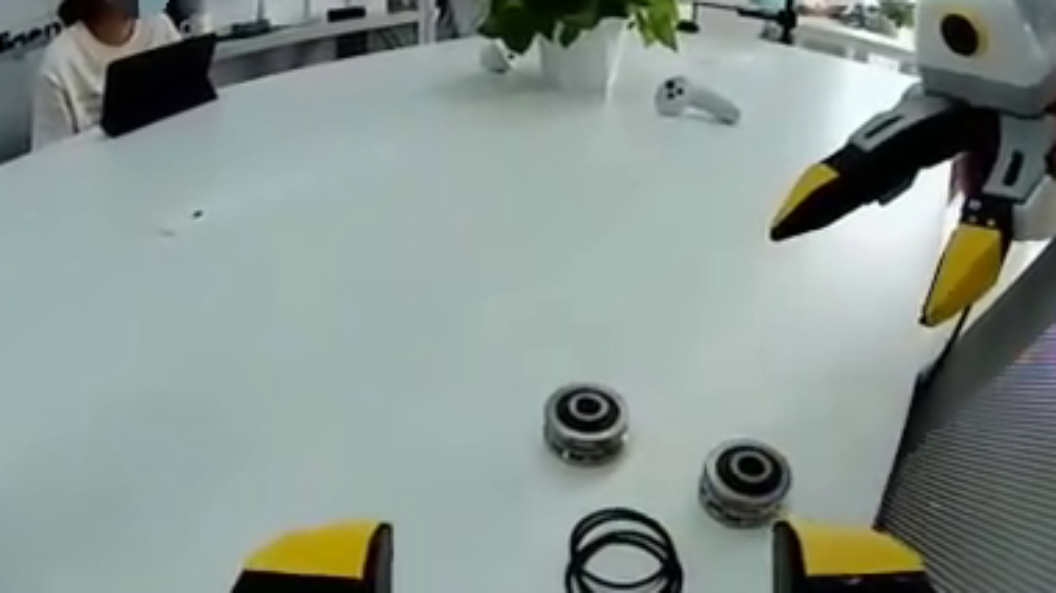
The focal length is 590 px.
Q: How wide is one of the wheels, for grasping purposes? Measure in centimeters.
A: Around 4.0 cm
